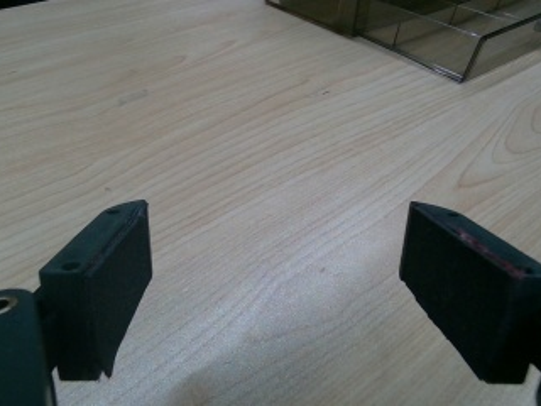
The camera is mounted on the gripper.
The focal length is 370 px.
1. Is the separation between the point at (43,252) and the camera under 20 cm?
yes
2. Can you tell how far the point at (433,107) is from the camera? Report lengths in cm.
24.0 cm
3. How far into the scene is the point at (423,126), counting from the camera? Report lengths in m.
0.225 m
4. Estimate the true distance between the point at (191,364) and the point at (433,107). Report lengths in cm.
21.0 cm
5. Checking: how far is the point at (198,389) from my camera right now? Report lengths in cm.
11.6 cm
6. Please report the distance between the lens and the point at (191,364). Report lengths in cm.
12.1 cm
